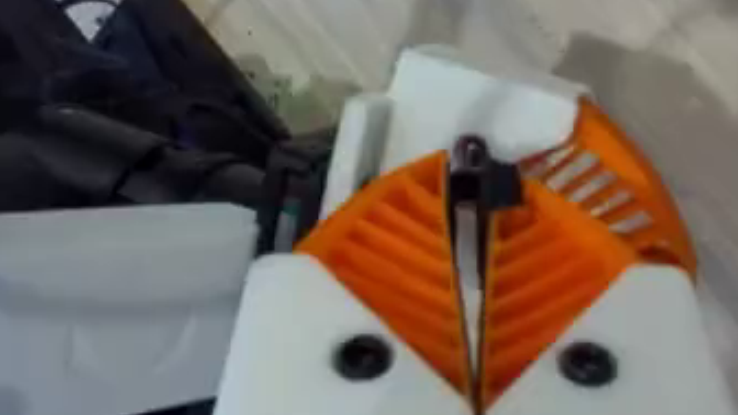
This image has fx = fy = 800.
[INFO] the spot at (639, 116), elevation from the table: 0 centimeters.
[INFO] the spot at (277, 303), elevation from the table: 29 centimeters.
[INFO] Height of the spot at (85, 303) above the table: 24 centimeters.
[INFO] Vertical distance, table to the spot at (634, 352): 28 centimeters.
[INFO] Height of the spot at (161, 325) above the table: 22 centimeters.
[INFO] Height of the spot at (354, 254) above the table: 27 centimeters.
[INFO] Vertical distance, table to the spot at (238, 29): 0 centimeters.
